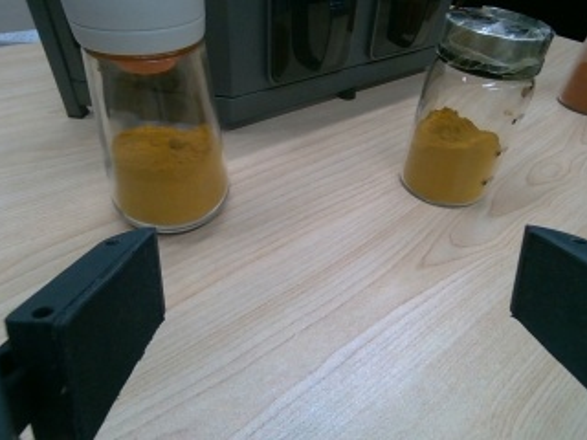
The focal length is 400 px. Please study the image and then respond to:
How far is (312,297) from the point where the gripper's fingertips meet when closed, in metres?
0.084

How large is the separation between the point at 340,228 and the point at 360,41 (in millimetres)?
184

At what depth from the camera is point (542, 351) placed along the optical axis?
17.5 centimetres

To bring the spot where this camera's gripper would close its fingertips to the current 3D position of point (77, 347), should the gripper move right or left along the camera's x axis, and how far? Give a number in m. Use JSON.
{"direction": "left", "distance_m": 0.044}

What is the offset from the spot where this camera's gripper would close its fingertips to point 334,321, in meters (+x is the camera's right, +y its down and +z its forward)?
(0.009, 0.039, 0.069)

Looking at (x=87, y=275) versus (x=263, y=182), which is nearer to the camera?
(x=87, y=275)

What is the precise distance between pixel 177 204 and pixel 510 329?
0.172 meters

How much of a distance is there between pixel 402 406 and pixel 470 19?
18.5 centimetres

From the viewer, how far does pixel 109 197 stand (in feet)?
0.798

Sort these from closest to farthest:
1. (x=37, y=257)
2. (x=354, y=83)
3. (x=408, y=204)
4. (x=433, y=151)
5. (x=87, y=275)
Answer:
(x=87, y=275)
(x=37, y=257)
(x=433, y=151)
(x=408, y=204)
(x=354, y=83)

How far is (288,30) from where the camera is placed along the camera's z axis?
0.277m

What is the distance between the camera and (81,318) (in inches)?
2.50

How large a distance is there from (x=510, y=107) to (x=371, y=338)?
0.452ft

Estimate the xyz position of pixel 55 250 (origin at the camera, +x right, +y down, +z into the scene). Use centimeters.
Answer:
(-12.4, 1.6, 20.7)

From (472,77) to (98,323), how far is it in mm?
200

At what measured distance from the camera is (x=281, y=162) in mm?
281

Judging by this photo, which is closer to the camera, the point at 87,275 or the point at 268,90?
the point at 87,275

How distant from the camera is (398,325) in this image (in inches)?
7.18

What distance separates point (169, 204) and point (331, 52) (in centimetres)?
18.9

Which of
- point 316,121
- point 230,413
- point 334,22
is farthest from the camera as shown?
point 316,121

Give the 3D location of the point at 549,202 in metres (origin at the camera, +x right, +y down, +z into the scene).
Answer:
(0.169, -0.011, 0.261)

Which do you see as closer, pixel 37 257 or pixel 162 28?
pixel 162 28

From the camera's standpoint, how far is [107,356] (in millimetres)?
71

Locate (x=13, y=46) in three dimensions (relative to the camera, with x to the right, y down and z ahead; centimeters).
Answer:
(-30.1, -18.7, 42.6)

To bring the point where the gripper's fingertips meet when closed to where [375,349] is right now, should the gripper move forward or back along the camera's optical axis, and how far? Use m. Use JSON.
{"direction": "forward", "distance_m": 0.059}

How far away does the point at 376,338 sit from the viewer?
0.177 m

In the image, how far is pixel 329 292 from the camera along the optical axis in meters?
0.195
